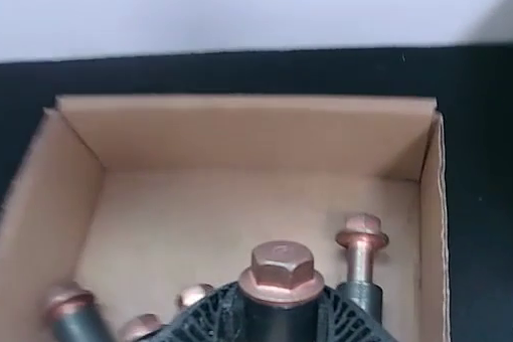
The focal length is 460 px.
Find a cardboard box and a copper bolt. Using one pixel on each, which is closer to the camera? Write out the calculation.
Cardboard box: at (143, 197), depth ≈ 24.2 cm
Copper bolt: at (361, 235), depth ≈ 20.0 cm
Comparison: 20.0 < 24.2
Closer to the camera: copper bolt
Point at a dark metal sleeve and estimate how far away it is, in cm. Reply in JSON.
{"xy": [84, 338], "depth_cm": 19.0}
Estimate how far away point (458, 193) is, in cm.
21.1
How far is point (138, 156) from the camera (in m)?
0.240
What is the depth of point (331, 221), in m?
0.218
